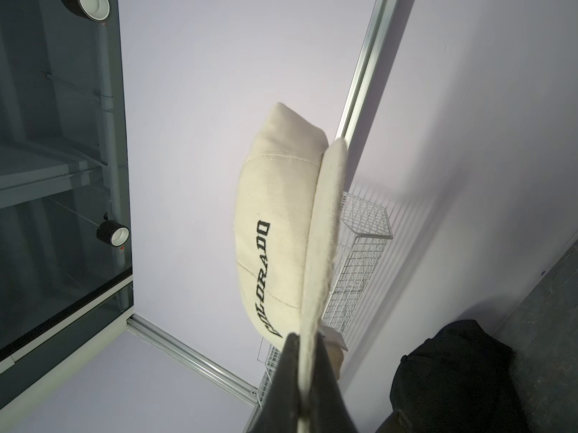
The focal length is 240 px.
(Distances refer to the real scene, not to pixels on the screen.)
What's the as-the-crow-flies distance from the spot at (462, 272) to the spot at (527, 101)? ~276 mm.
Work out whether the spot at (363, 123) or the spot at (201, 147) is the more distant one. The spot at (201, 147).
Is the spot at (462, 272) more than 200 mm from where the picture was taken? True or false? True.
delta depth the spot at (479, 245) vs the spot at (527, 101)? ~89 mm.
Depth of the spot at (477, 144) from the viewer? ~366 mm.
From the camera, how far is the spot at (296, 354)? ~89 mm.
